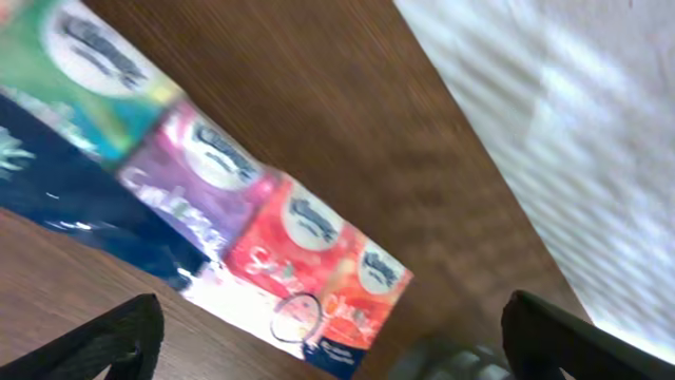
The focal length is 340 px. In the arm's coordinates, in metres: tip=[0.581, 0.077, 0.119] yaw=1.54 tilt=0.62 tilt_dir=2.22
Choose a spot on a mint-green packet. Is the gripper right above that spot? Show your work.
Mint-green packet: at (78, 77)
Where the gripper would land: (261, 253)
Offset right in the picture ≈ -0.065 m
Offset up in the picture ≈ 0.070 m
Picture right, in the arm's axes = (cos(yaw), sin(yaw)) = (cos(1.54), sin(1.54)) = (0.031, 1.000)
Picture up, in the arm's axes = (-sin(yaw), cos(yaw)) = (-1.000, 0.031)
Move = offset right × picture right + offset up × picture up = -0.065 × (0.031, 1.000) + 0.070 × (-1.000, 0.031) = (-0.072, -0.063) m
Target = tip + move = (0.581, 0.077) + (-0.072, -0.063) = (0.509, 0.014) m
Distance to move = √((-0.072)² + (-0.063)²) = 0.096 m
Lined up (within 0.02 m)? 0.096 ≥ 0.02, so no
